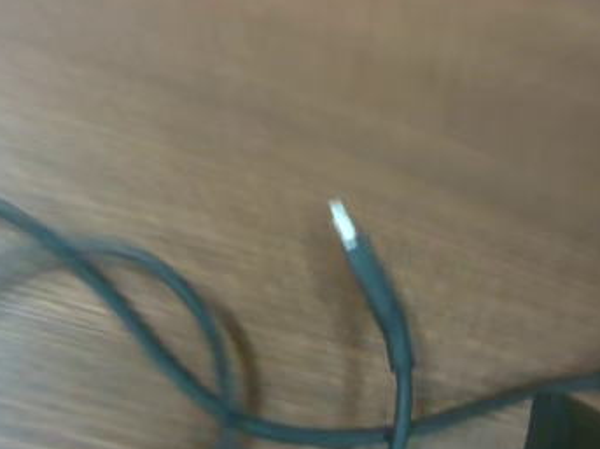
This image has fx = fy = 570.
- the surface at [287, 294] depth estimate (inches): 7.1
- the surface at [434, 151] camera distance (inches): 8.3
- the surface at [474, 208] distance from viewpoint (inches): 8.1
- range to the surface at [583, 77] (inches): 9.5
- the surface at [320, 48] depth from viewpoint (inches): 8.6
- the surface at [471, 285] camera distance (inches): 7.6
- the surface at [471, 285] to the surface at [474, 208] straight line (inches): 1.1
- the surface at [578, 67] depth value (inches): 9.5
